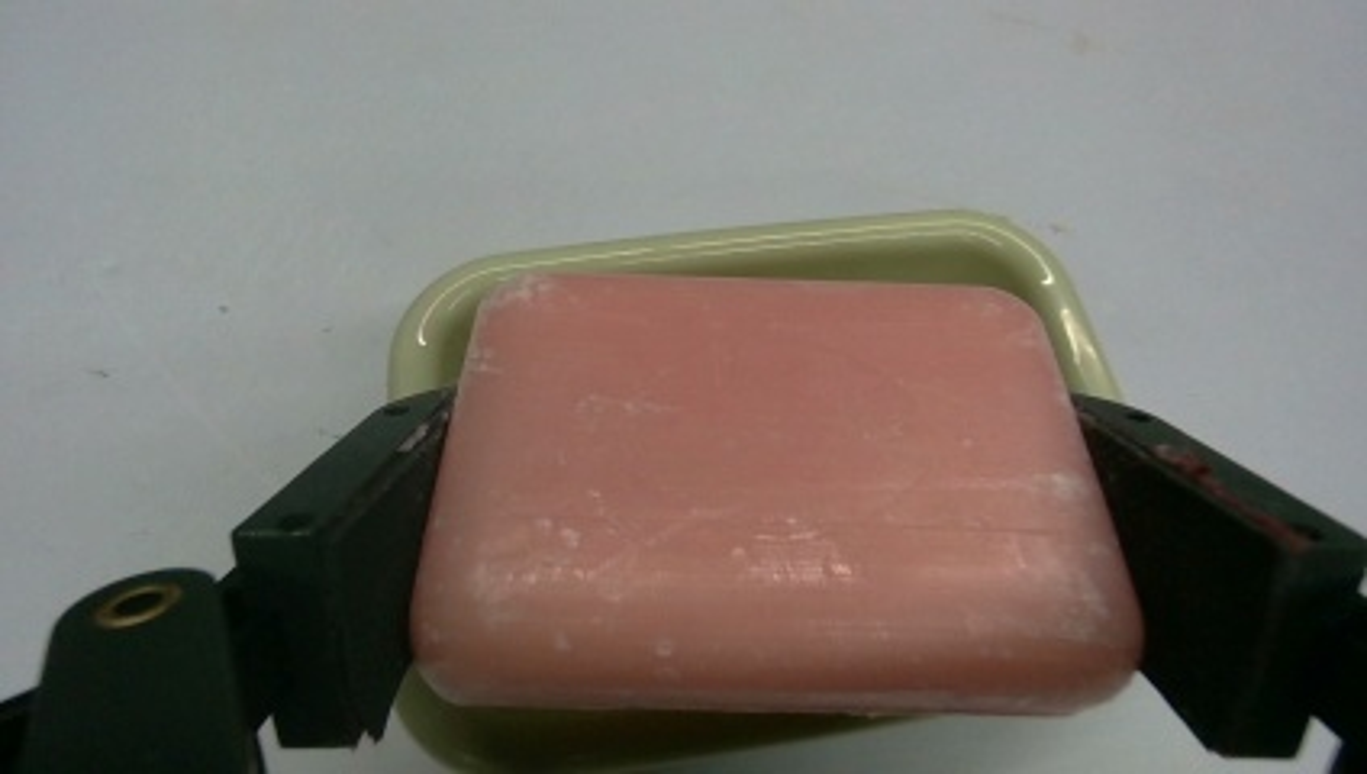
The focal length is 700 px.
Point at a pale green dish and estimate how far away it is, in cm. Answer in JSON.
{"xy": [952, 249], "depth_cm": 13.1}
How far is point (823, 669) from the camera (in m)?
0.066
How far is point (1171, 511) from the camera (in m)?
0.071
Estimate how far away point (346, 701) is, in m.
0.065
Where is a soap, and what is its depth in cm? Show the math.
Location: (772, 520)
Edges: (436, 488), (1100, 501)
Apparent size = sqrt((1100 - 436)^2 + (501 - 488)^2) = 664 px
Physical size: about 7.2 cm
Distance from the camera = focal length * physical size / apparent size = 700 * 7.2 / 664 = 7.6 cm
